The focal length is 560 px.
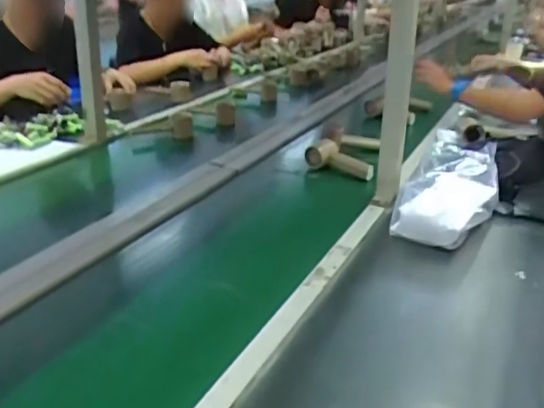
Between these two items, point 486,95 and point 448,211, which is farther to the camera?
point 486,95

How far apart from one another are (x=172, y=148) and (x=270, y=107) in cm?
36.5

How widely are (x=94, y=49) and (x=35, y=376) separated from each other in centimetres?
71.5

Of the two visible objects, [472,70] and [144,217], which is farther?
[472,70]

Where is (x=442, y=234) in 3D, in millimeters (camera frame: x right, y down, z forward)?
(277, 50, 910)

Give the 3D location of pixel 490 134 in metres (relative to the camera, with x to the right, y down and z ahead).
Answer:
(0.527, -0.167, 1.352)

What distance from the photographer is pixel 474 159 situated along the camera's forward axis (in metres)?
1.058

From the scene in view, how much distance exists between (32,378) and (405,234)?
0.615m

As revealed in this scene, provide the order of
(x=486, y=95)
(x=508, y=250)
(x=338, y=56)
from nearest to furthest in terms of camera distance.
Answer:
(x=508, y=250) < (x=486, y=95) < (x=338, y=56)

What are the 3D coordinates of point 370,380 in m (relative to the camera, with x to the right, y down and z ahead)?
(0.120, 0.214, 0.682)

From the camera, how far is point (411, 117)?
1465 mm

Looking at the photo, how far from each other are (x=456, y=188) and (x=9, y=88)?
102.4 centimetres

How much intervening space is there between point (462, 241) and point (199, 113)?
66.9 centimetres

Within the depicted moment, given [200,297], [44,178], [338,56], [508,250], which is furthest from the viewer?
[338,56]

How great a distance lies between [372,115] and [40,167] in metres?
0.819

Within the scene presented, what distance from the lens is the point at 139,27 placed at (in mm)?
1902

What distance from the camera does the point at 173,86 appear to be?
1.496 m

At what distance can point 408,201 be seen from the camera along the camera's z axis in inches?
36.46

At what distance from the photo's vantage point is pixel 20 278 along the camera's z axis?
0.800 meters

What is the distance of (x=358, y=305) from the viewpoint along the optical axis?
2.607ft

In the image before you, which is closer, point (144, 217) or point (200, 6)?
point (144, 217)

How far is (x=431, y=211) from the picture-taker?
3.029 ft

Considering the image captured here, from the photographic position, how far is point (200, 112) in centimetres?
129.6
